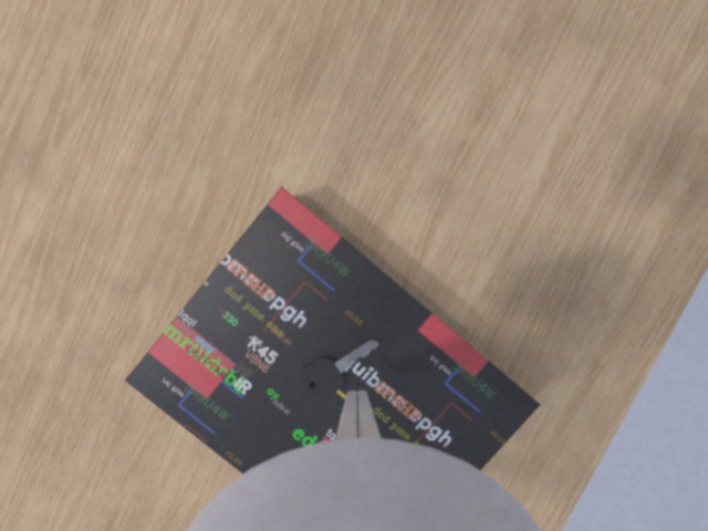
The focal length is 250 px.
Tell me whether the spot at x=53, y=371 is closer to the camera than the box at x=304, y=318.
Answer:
no
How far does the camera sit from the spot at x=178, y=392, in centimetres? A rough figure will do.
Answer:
16 cm
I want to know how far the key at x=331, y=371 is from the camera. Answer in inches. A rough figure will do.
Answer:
6 in
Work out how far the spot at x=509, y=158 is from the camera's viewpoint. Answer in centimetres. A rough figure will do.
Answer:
17 cm
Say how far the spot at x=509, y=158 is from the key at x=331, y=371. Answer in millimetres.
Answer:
186 mm
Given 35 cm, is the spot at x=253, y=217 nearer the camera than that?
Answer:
yes
